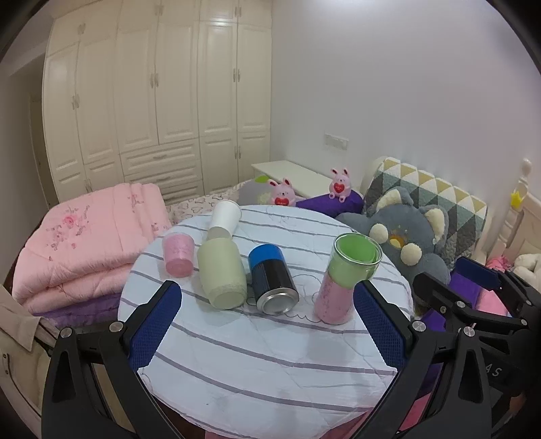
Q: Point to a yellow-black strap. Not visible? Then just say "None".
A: None
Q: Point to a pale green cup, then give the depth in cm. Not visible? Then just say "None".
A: (221, 277), 30 centimeters
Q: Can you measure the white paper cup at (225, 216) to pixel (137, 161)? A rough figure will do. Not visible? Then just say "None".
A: 170 centimeters
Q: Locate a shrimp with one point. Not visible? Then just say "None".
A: None
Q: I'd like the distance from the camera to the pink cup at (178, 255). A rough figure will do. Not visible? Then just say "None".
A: 35 centimeters
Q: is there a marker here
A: no
